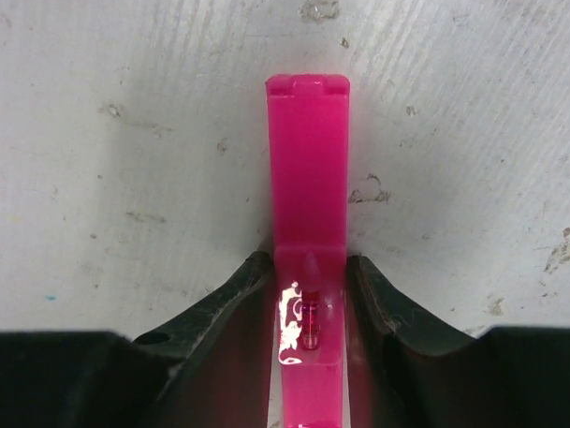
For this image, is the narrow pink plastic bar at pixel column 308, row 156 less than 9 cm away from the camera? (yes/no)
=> No.
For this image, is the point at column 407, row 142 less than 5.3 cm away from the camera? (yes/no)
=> No.
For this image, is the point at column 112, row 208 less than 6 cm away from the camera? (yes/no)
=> No.
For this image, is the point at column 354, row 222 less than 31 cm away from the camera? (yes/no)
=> Yes.
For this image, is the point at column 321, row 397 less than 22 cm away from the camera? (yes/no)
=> Yes.
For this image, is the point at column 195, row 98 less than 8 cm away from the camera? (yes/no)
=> No.
